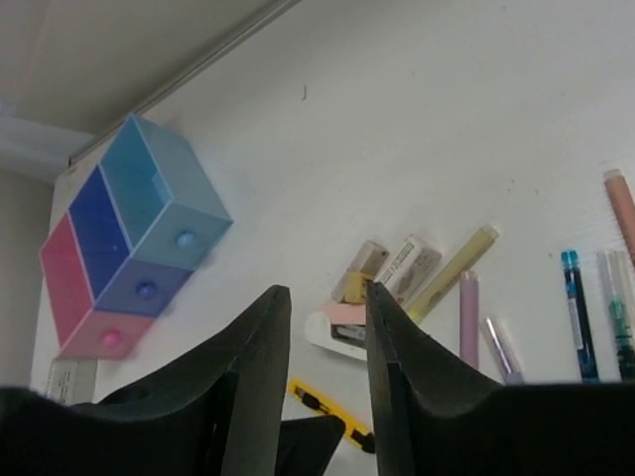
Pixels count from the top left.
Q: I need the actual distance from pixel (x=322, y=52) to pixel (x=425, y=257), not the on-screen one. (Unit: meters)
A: 0.259 meters
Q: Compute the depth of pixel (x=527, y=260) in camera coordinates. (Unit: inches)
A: 13.0 inches
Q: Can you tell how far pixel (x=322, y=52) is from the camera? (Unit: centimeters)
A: 51.4 centimeters
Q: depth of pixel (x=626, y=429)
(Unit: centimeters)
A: 3.1 centimeters
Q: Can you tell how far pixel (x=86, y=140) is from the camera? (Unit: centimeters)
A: 91.2 centimeters
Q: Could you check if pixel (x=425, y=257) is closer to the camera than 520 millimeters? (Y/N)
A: Y
